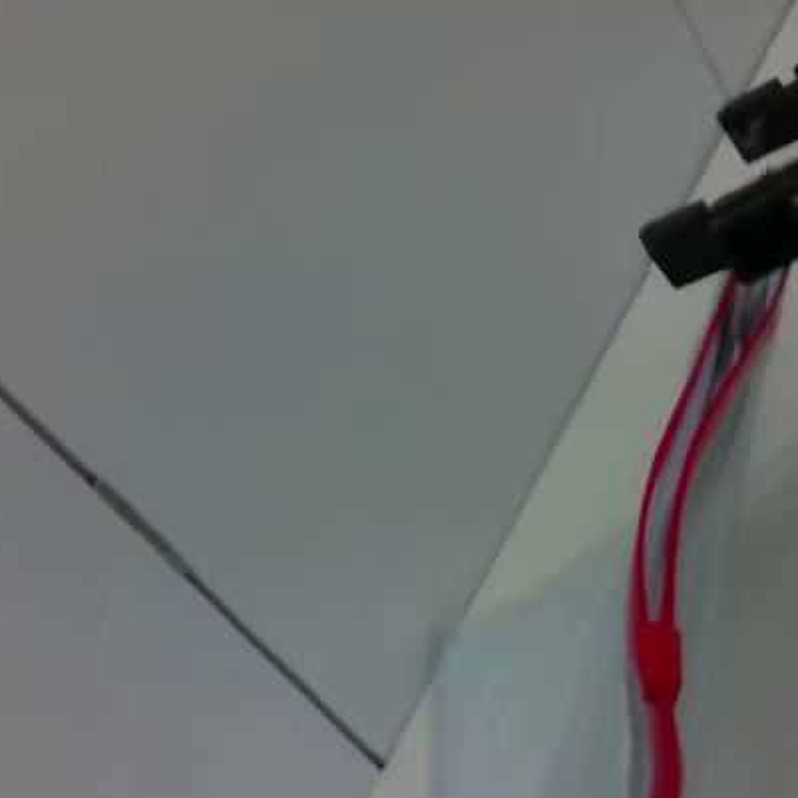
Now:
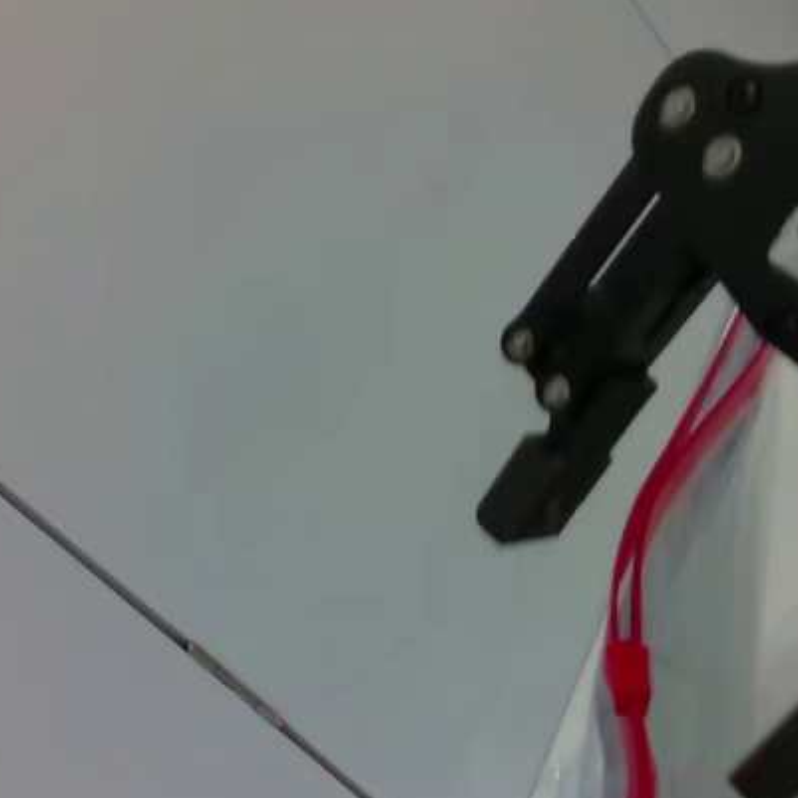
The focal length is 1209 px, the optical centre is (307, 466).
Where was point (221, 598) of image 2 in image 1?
[133, 436]
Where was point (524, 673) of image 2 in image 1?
[439, 546]
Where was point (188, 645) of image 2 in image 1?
[94, 481]
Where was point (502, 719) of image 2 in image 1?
[413, 589]
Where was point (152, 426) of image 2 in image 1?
[70, 248]
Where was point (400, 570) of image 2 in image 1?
[322, 428]
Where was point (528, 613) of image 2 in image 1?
[448, 487]
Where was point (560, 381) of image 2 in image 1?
moved
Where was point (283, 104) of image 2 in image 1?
out of view
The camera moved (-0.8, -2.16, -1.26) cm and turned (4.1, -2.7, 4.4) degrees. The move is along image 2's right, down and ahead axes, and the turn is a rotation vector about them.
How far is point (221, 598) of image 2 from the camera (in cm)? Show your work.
Match in image 1: (133, 436)
Lens distortion: small
Without the rotation = (133, 436) rotated by (-4.1, 2.7, -4.4) degrees = (192, 534)
Disparity in y = 534 − 598 = -64 px
Pixels from centre = 534 − 466 = 68 px
Depth = (focal length × move down − pixels from centre × move ahead) / disparity = (1209 × (-2.16) − 68 × (-1.26)) / (-64) = (-2611.44 − (-85.68)) / (-64) = -2525.76 / (-64) = 39.5 cm
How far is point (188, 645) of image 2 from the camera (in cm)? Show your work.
Match in image 1: (94, 481)
Lens distortion: small
Without the rotation = (94, 481) rotated by (-4.1, 2.7, -4.4) degrees = (157, 581)
Disparity in y = 581 − 645 = -64 px
Pixels from centre = 581 − 466 = 115 px
Depth = (focal length × move down − pixels from centre × move ahead) / disparity = (1209 × (-2.16) − 115 × (-1.26)) / (-64) = (-2611.44 − (-144.9)) / (-64) = -2466.54 / (-64) = 38.5 cm
